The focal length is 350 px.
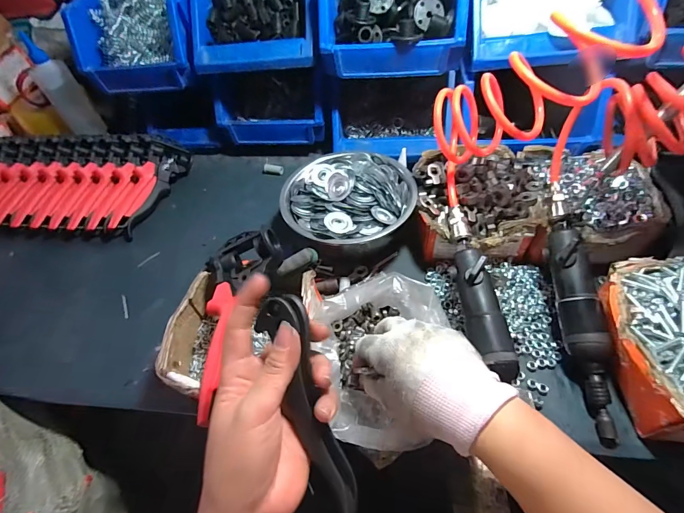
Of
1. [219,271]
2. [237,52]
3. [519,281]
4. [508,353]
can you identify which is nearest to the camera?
[508,353]

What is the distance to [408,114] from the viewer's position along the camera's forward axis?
64.0 cm

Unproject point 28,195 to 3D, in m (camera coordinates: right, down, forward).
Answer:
(-0.547, -0.107, 0.606)

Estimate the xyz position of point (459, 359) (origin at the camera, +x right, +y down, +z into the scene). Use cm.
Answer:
(8.9, 7.8, 26.8)

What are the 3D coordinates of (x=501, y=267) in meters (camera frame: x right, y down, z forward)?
(0.207, 0.014, 0.454)

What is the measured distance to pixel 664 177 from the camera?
1.481 ft

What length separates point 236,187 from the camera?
2.092 feet

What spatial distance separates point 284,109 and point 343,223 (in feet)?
1.12

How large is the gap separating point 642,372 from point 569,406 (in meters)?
0.08

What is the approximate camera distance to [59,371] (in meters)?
0.45

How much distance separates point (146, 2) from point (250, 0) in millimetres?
180

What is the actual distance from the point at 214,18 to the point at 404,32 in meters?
0.31

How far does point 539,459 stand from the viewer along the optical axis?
0.22m

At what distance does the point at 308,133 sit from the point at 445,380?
49.6 centimetres

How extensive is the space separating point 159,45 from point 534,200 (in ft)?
2.09

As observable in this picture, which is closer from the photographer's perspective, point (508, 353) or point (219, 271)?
point (508, 353)

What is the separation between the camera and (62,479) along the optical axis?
1.329 feet

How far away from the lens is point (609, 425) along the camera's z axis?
0.33 metres

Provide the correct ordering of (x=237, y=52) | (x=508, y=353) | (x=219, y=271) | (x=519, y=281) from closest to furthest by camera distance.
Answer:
(x=508, y=353)
(x=219, y=271)
(x=519, y=281)
(x=237, y=52)

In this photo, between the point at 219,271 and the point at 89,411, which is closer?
the point at 219,271

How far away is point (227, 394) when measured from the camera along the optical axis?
0.782ft

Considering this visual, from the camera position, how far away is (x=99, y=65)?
1.950 feet
